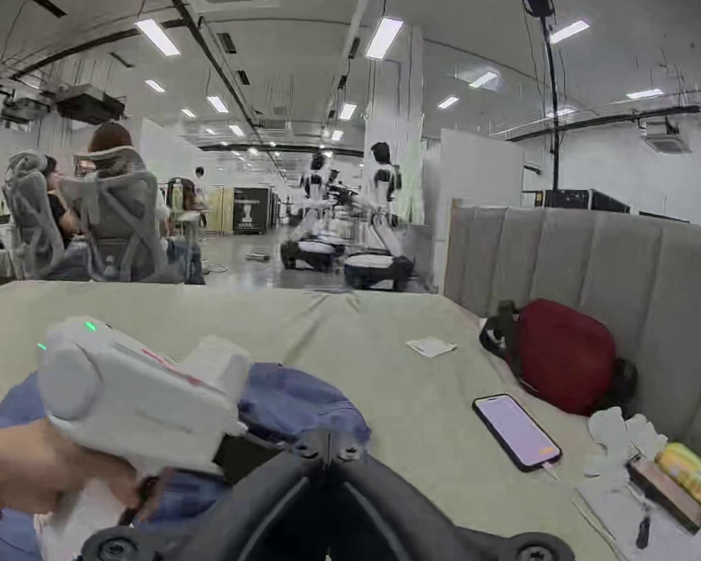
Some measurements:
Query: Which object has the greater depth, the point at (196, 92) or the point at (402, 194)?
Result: The point at (196, 92)
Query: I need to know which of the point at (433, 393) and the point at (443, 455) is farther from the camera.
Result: The point at (433, 393)
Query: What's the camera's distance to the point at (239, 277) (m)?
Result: Around 3.21 m
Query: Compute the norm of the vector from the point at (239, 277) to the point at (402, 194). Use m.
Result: Around 2.07 m
